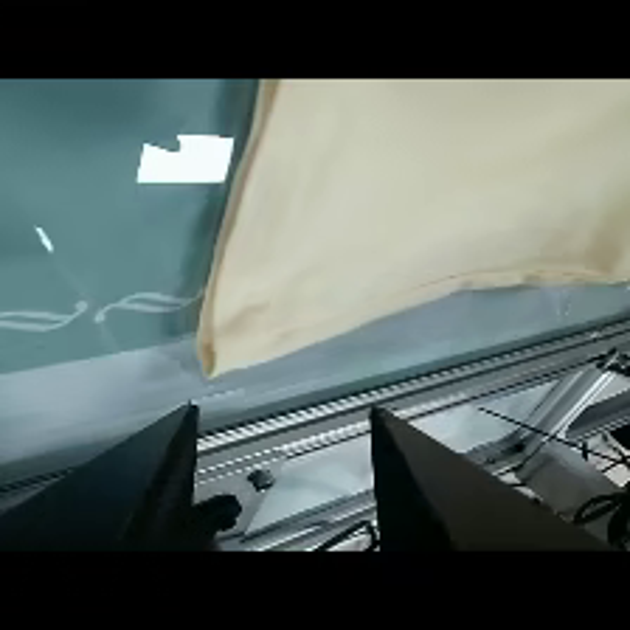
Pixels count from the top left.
- Depth to the surface at (215, 316), please.
A: 15.4 inches
B: 28.5 inches
C: 8.3 inches
D: 4.5 inches
- C
- how far is it the surface at (215, 316) to the surface at (459, 392)
A: 35.7 inches
B: 16.7 inches
C: 7.9 inches
D: 3.7 inches
- C
- Out of the surface at (386, 248) and the surface at (212, 181), which is closer in?
A: the surface at (212, 181)
B: the surface at (386, 248)
- A
- Give me the range from the camera to the surface at (459, 392).
A: 28.7 inches
B: 14.5 inches
C: 112.0 inches
D: 56.7 inches
- B
- Which is at less depth: the surface at (625, 161) or the surface at (274, 282)?
A: the surface at (625, 161)
B: the surface at (274, 282)
- B
- what depth is the surface at (102, 352) at
A: 7.8 inches
B: 15.5 inches
- A
